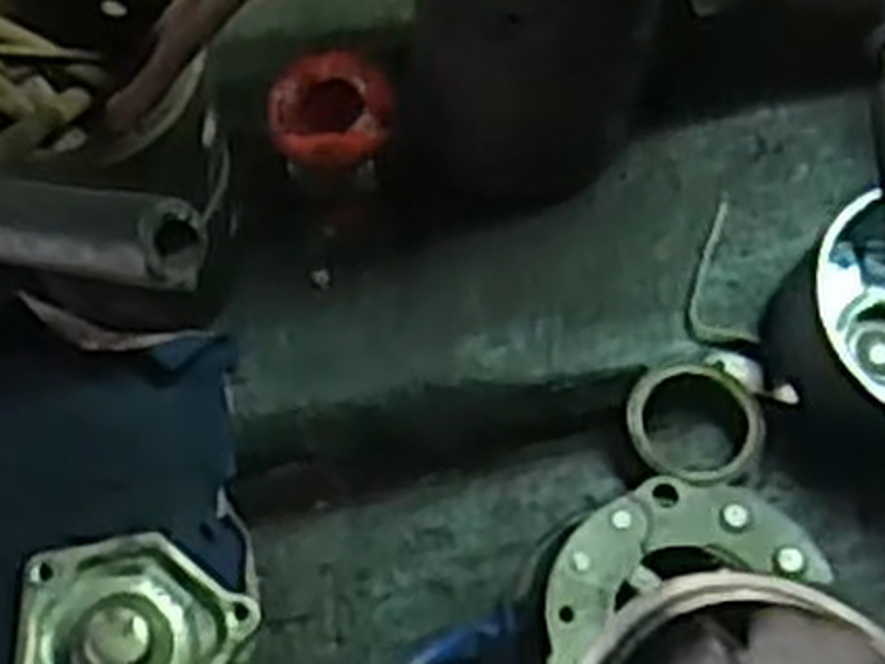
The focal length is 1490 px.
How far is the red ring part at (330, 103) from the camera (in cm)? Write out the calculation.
Opposite edges: (266, 108), (394, 108)
Physical size ≈ 4.9 cm
Apparent size = 394 − 266 = 128 px
Depth = focal length × physical size ÷ apparent size = 1490 × 4.9 ÷ 128 = 57.0 cm
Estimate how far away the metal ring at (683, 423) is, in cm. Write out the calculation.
Opposite edges: (622, 421), (766, 421)
Physical size ≈ 5.3 cm
Apparent size = 766 − 622 = 144 px
Depth = focal length × physical size ÷ apparent size = 1490 × 5.3 ÷ 144 = 54.8 cm
